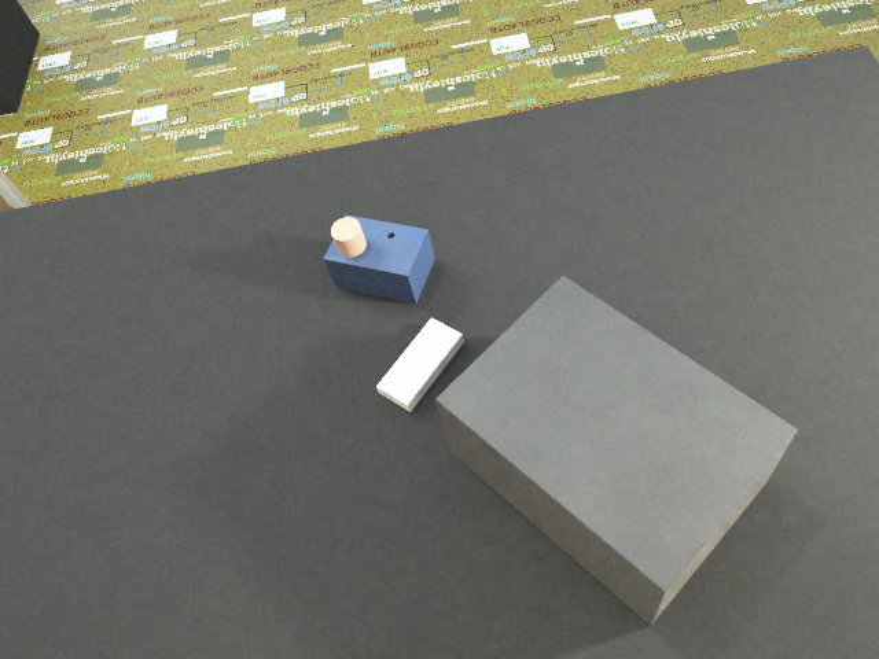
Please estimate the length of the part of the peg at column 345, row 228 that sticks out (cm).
2.1
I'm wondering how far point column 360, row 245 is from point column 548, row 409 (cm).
22.0
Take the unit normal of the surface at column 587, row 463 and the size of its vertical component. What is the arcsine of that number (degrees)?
90
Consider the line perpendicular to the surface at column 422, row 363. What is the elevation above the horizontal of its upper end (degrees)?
90
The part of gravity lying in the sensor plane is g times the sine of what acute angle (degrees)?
33
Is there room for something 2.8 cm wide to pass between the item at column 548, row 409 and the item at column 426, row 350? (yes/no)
yes
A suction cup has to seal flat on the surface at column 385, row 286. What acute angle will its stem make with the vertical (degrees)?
90
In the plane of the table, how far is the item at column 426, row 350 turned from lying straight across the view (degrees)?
54
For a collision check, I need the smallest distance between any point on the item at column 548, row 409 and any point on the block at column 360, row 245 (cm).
11.3
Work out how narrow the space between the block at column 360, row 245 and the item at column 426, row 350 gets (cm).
2.6
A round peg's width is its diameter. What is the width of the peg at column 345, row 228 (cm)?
2.3
